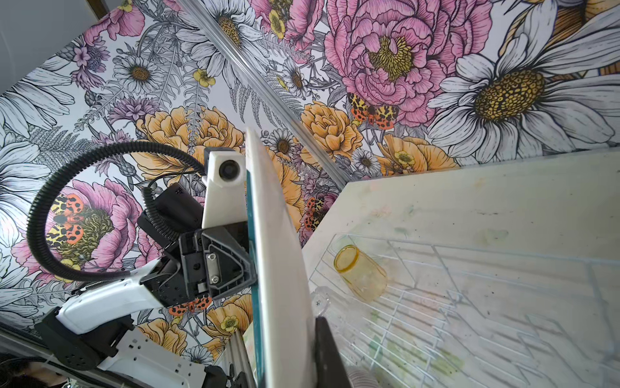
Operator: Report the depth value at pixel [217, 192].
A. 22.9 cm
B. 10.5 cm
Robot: A
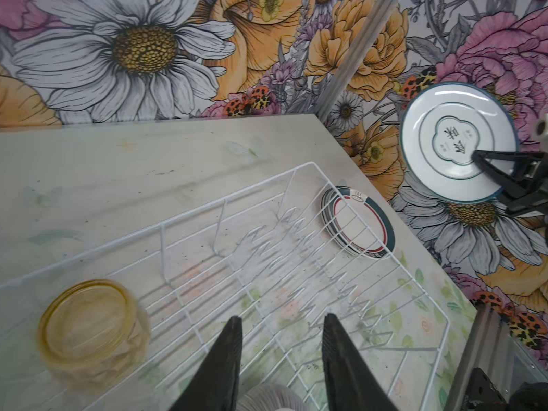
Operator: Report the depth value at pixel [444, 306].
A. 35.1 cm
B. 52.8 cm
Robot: B
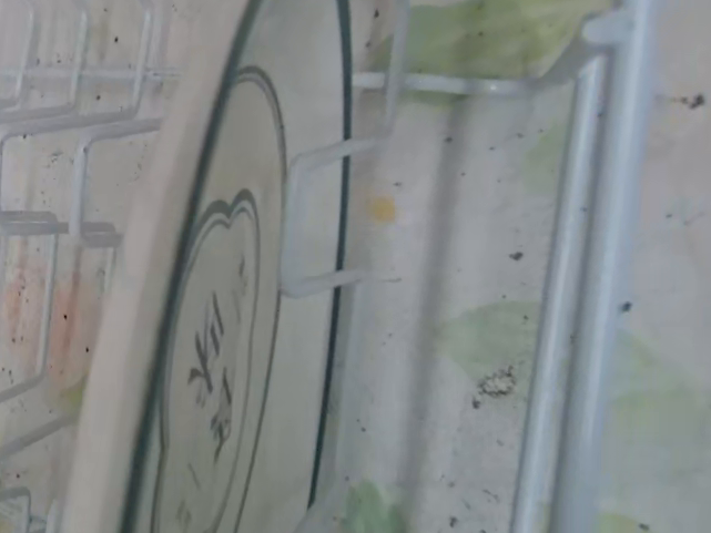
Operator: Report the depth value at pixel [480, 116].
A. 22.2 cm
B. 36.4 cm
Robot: A
